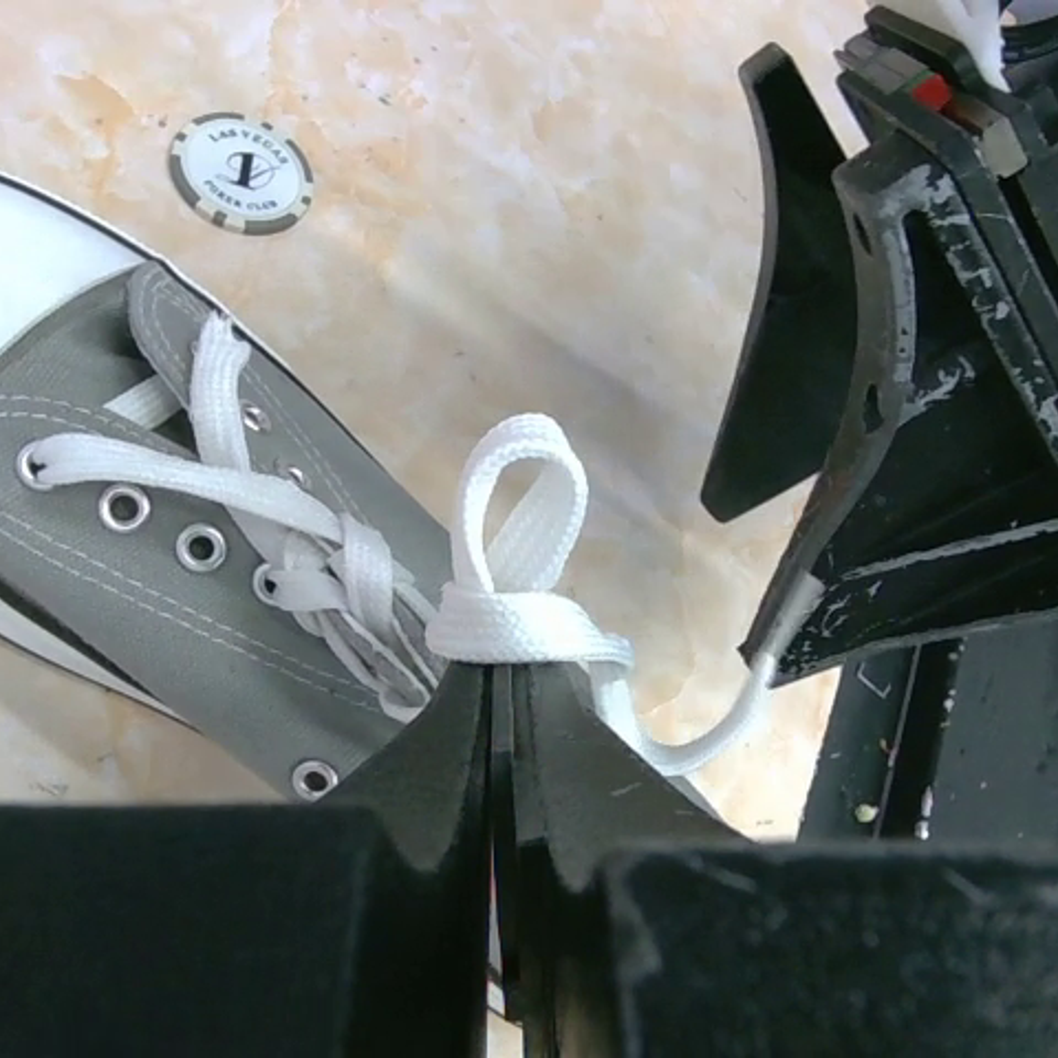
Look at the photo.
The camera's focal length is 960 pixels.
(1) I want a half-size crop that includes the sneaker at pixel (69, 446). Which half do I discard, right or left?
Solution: right
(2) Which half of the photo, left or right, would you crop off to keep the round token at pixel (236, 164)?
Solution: right
